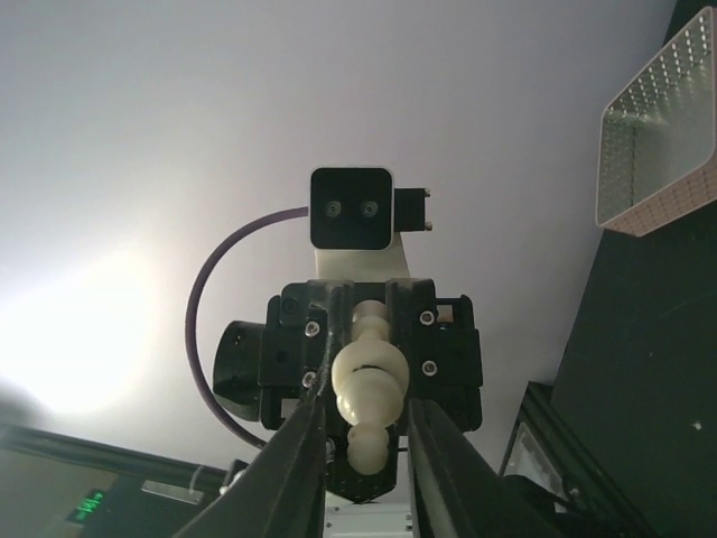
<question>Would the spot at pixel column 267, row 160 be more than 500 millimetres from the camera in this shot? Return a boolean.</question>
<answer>True</answer>
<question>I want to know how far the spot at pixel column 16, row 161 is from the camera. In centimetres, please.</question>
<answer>71.1 centimetres, roughly.</answer>
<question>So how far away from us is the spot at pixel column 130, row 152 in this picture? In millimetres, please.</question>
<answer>690 millimetres or so.</answer>
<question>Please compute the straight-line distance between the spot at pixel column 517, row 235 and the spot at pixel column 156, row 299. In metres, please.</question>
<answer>Estimated: 0.598 metres.</answer>
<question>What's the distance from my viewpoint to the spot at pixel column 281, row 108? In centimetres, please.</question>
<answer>About 66.0 centimetres.</answer>
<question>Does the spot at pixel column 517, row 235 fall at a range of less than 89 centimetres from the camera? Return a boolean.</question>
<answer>True</answer>
